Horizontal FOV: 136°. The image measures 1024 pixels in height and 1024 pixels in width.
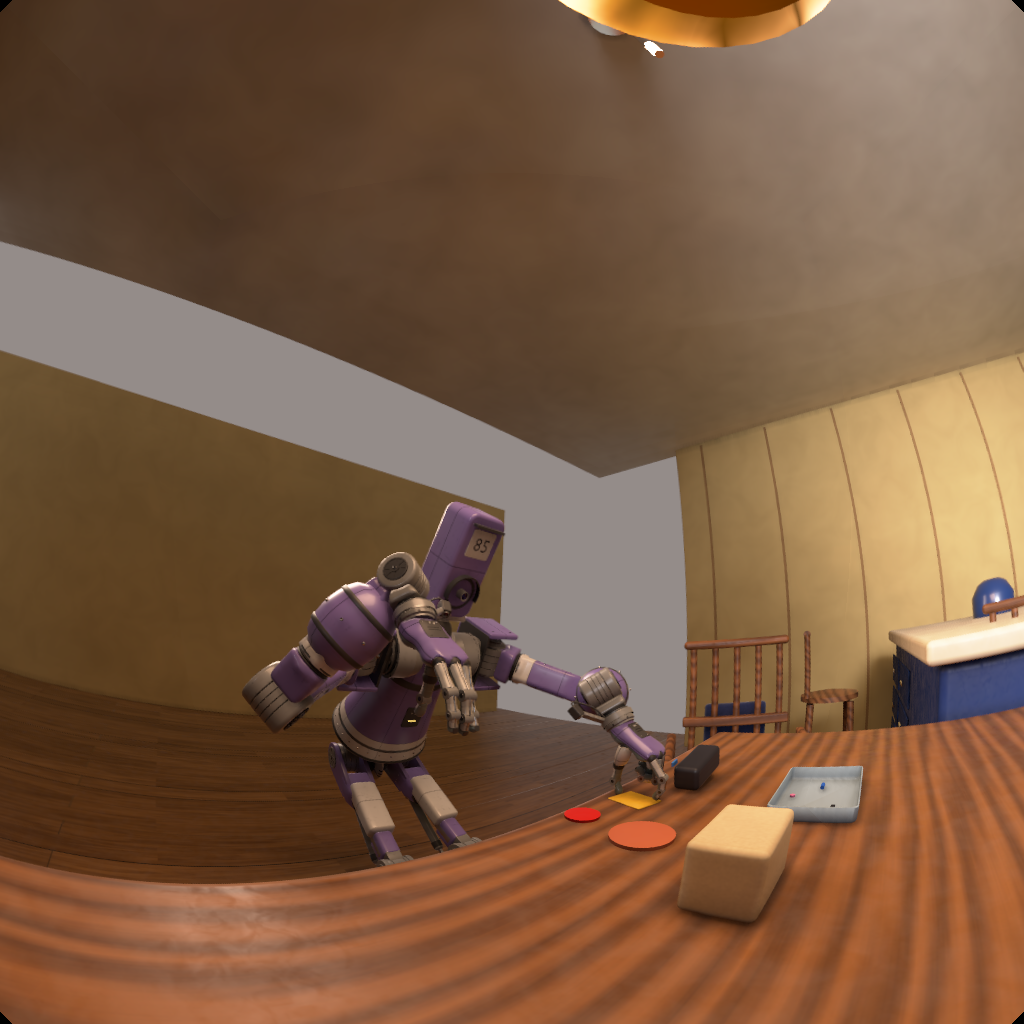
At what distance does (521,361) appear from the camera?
3019 millimetres

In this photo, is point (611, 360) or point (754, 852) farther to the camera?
point (611, 360)

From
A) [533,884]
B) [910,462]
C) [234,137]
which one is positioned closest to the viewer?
[533,884]

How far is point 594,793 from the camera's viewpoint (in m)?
2.37

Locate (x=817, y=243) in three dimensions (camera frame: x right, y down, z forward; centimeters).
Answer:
(167.2, -146.9, 161.7)

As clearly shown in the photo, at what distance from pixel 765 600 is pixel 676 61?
3.77m

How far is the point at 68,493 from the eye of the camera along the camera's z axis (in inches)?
99.76

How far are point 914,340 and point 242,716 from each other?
671.3cm

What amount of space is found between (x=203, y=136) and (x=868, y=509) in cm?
499.0

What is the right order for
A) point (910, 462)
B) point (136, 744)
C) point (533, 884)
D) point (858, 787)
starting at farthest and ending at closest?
point (910, 462)
point (136, 744)
point (858, 787)
point (533, 884)

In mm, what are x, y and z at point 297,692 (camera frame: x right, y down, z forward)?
(-317, 267, 546)

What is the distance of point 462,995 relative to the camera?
0.18 m

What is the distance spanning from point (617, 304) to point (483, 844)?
8.753 feet

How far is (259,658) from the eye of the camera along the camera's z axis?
146.03 inches

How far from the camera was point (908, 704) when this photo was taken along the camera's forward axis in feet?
3.88

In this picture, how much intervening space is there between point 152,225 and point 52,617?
136.02 inches

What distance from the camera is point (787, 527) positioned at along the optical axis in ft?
10.66

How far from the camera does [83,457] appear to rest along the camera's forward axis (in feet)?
8.80

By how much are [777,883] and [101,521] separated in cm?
488.2

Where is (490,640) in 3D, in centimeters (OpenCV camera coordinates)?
(-5.8, 34.5, 112.2)

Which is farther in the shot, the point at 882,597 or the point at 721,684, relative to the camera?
the point at 721,684

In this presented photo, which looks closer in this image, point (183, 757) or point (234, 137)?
point (234, 137)

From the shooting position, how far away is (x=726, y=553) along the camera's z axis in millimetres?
3635
